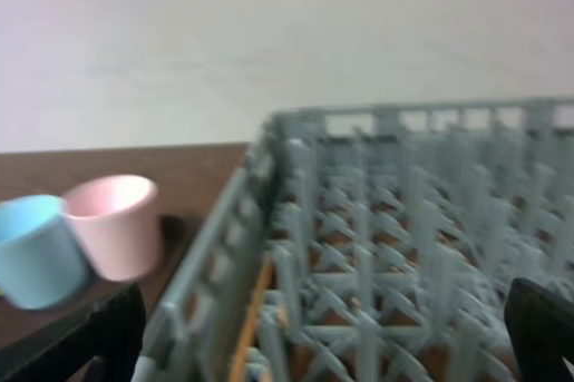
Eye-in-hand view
[request] How far sideways must you move the gripper to be aligned with the pale pink cup at x=118, y=225? Measure in millimetres. Just the number. Count right as positive.
[reply] -177
[request] how much distance between gripper fingers and the light-blue cup at x=25, y=252
Measure in millimetres. Just the number.
[reply] 312
[request] Is the gripper going to be short of the pale pink cup at x=118, y=225 even after moving 400 mm in the direction it points?
[reply] no
